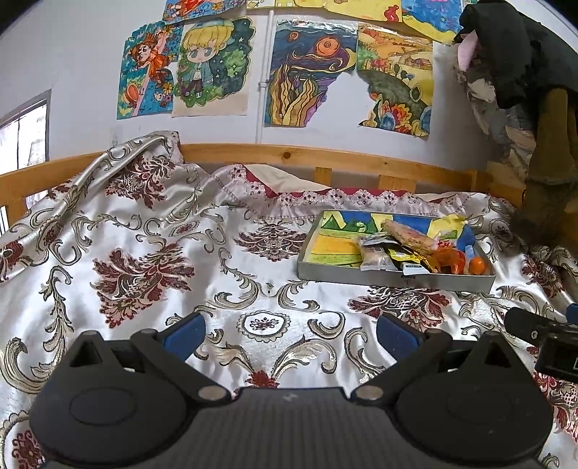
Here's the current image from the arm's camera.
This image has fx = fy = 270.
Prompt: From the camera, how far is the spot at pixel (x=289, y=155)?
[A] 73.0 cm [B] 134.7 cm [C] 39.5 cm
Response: A

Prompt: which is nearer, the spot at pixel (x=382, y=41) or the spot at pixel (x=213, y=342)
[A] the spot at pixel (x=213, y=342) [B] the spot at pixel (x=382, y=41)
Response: A

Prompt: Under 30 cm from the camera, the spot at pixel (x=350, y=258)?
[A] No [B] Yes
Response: A

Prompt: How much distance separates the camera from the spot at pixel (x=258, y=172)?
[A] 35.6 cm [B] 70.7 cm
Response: B

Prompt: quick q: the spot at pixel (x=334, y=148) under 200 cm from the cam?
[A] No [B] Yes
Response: B

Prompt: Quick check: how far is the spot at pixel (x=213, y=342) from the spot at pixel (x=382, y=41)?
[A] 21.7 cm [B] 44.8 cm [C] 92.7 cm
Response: C

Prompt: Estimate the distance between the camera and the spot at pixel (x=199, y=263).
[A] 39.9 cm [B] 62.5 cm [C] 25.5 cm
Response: A

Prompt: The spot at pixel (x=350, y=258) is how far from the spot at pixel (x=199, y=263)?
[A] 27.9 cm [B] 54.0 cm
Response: A

